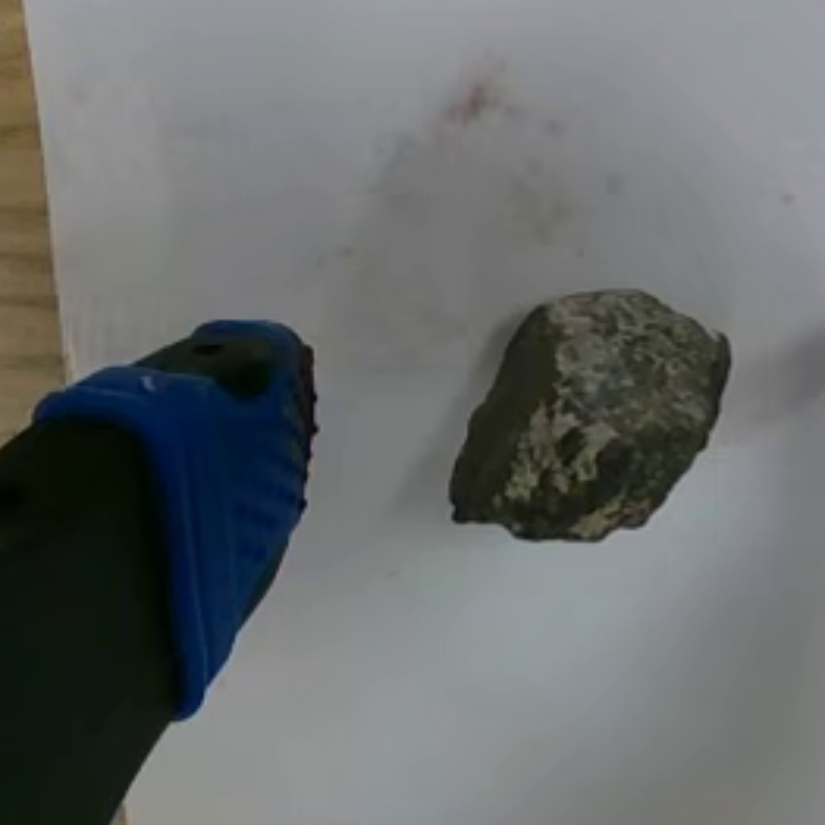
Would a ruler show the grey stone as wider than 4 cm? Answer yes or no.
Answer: No.
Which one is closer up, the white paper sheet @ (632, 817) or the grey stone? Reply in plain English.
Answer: The grey stone is the nearer one.
